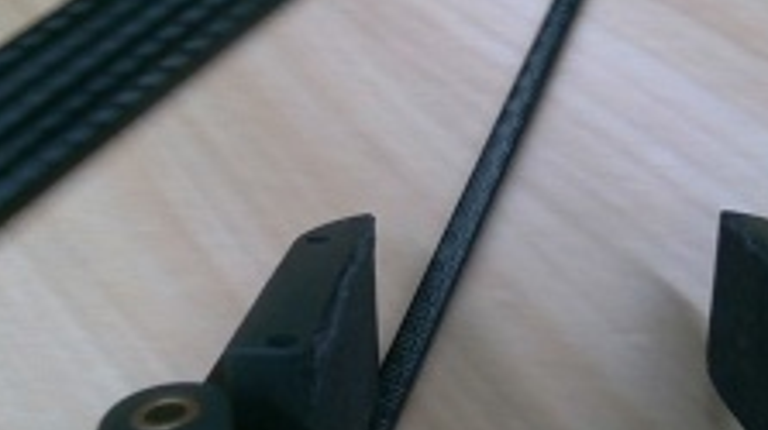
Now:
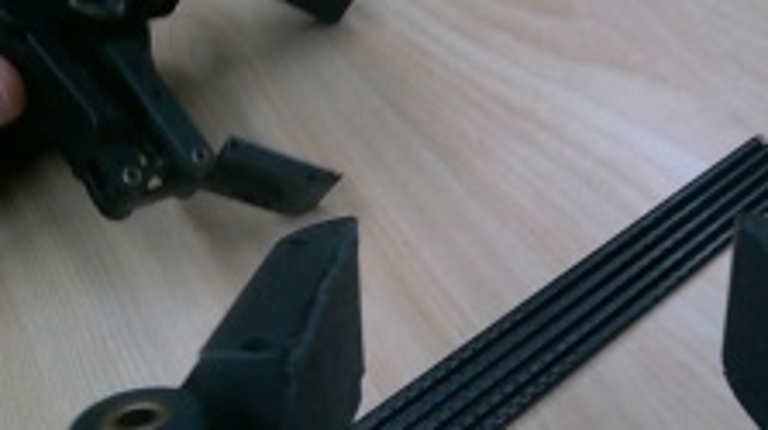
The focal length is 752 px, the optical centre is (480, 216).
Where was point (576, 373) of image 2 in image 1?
[245, 39]
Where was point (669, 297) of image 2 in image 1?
out of view
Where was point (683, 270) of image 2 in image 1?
out of view
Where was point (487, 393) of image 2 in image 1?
[91, 80]
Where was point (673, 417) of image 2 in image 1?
[398, 86]
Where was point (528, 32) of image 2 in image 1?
out of view
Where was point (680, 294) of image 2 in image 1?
out of view
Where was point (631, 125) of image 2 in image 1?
out of view
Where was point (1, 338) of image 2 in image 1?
out of view
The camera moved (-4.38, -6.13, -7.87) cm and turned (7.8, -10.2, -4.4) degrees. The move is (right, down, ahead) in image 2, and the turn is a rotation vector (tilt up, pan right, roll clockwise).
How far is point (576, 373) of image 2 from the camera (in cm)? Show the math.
In image 1: (245, 39)
Lens distortion: small
Corrected for the turn = (245, 39) rotated by (-7.8, 10.2, 4.4) degrees = (399, 138)
Disparity in y = 138 - 373 = -235 px
Pixels from centre = 138 - 216 = -78 px
Depth = (focal length * move down - pixels from centre * move ahead) / disparity = (752 * (-6.13) - (-78) * (-7.87)) / (-235) = (-4609.76 - 613.86) / (-235) = -5223.62 / (-235) = 22.2 cm
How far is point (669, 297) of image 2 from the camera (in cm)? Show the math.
In image 1: out of view, so can't triangulate
Estimated depth ≈ 22.8 cm
